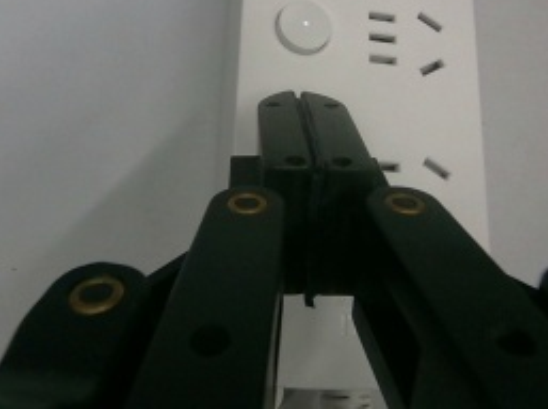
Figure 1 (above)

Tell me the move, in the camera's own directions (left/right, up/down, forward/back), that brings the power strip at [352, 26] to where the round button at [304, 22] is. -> left by 1.4 cm, then up by 0.0 cm, then back by 0.4 cm
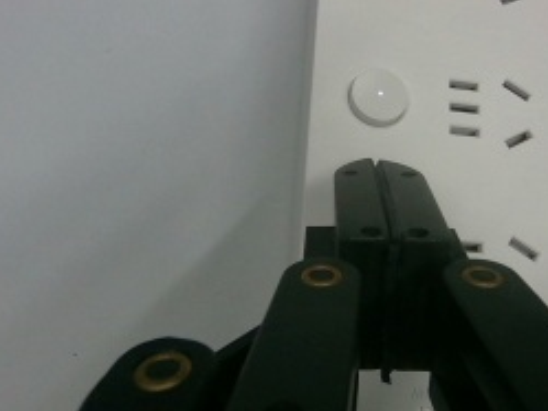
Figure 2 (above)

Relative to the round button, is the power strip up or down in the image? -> up
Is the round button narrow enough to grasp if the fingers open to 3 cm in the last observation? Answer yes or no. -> yes
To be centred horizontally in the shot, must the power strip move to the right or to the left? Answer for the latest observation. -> left
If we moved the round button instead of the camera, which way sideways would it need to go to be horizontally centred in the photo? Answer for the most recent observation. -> left
